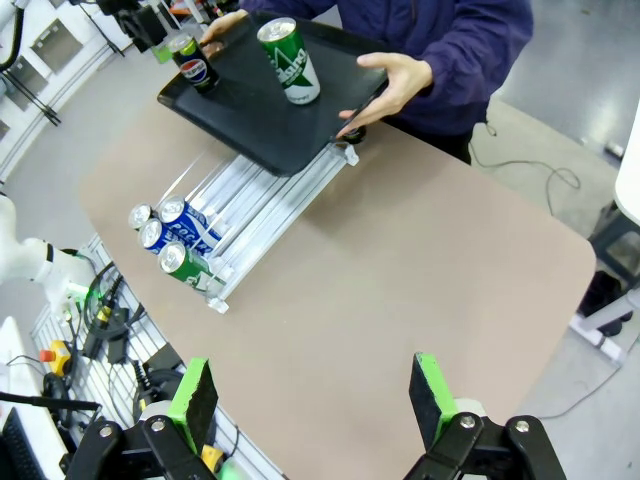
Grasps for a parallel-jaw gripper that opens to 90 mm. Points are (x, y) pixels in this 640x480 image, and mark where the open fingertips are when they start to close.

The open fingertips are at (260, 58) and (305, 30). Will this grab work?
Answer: Yes

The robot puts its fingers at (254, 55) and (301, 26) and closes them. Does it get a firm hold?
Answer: Yes

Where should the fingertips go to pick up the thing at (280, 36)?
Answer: [[259, 56], [309, 35]]

